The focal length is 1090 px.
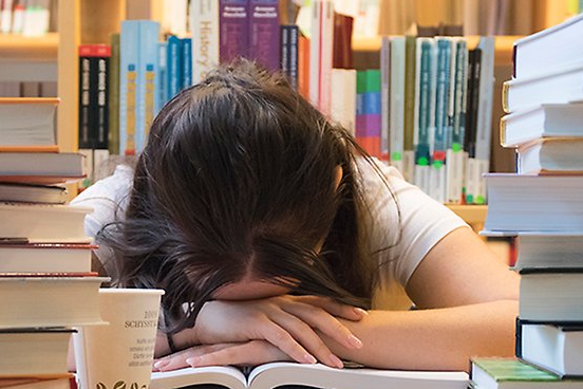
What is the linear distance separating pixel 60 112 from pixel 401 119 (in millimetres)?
663

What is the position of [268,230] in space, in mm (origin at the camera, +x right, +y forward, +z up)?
(-25, 1200, -40)

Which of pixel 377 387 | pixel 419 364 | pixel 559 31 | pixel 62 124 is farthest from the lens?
pixel 62 124

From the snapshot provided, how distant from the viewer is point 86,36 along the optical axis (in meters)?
2.19

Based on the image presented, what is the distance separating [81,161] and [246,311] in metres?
0.42

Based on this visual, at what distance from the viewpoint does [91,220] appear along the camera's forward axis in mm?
1577

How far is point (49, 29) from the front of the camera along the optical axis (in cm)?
328

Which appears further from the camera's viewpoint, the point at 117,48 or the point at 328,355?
the point at 117,48

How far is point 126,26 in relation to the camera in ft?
7.08

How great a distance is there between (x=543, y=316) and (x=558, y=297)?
0.06 ft

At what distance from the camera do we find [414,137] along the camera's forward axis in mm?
2163

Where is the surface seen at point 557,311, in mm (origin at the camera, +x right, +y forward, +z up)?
(196, 806, -86)

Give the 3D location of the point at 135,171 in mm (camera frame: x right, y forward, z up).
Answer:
(-197, 1384, 29)

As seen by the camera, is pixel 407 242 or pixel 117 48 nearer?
pixel 407 242

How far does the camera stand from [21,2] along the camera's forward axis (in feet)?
10.7

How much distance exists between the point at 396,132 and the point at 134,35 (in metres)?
0.55

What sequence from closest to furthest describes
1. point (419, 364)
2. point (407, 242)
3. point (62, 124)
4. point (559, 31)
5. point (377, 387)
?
point (559, 31)
point (377, 387)
point (419, 364)
point (407, 242)
point (62, 124)

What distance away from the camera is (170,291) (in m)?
1.31

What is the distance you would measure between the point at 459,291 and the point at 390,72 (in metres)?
0.73

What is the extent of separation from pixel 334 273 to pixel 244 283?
0.23 metres

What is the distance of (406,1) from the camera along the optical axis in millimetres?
3405

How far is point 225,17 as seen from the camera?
2.15m

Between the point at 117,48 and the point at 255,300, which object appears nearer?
the point at 255,300
